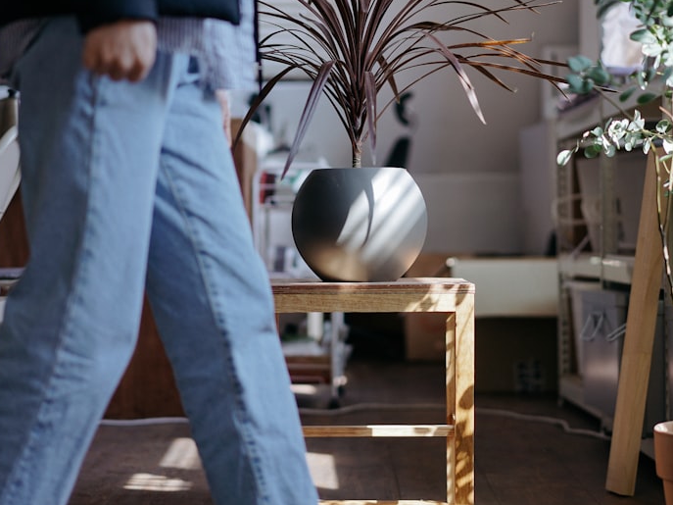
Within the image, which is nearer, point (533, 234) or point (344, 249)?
point (344, 249)

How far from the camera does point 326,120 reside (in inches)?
192

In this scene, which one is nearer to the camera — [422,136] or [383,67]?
[383,67]

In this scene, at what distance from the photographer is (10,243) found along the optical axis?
9.80 ft

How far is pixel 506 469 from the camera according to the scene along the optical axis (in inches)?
86.2

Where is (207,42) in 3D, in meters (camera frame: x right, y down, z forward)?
(-0.15, -0.24, 1.07)

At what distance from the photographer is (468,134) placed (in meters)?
4.86

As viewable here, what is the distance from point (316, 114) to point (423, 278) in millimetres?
3287

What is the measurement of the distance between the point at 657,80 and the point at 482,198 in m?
2.73

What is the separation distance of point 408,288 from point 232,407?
0.53 metres

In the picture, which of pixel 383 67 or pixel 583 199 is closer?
pixel 383 67

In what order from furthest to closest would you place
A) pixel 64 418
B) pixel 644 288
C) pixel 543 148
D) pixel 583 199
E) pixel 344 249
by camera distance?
pixel 543 148 > pixel 583 199 > pixel 644 288 > pixel 344 249 > pixel 64 418

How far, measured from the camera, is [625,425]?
6.38 feet

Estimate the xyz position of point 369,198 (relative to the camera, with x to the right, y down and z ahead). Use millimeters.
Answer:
(57, -93, 1596)

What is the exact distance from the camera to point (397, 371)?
404 cm

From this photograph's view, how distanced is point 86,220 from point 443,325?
341cm

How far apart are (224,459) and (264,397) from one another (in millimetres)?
86

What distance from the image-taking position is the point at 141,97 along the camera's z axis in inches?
40.7

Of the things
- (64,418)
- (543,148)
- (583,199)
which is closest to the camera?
(64,418)

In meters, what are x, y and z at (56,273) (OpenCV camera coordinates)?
(-0.30, 0.02, 1.00)

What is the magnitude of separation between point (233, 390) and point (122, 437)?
161 centimetres

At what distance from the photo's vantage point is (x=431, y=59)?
15.7ft

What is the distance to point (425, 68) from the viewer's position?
187 inches
